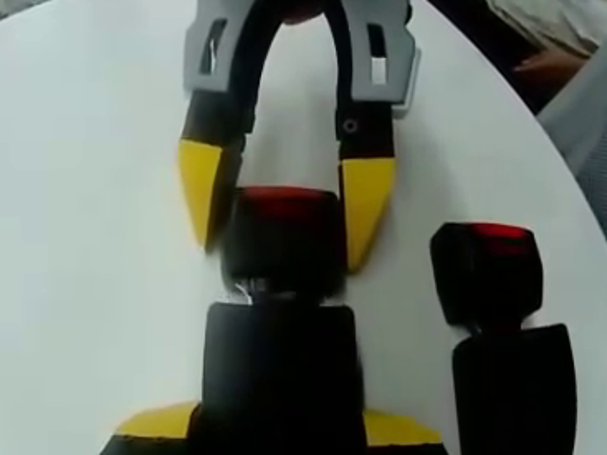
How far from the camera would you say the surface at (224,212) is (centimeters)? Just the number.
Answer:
16.2
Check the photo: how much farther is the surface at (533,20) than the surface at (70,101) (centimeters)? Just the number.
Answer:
41.9
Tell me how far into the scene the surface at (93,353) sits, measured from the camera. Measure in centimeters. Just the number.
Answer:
12.5
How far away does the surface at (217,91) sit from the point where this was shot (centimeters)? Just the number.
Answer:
14.1
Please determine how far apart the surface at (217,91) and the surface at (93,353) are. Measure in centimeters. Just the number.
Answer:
12.7
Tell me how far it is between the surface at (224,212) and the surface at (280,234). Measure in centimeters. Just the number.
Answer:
3.8
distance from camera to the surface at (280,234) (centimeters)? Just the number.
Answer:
13.8
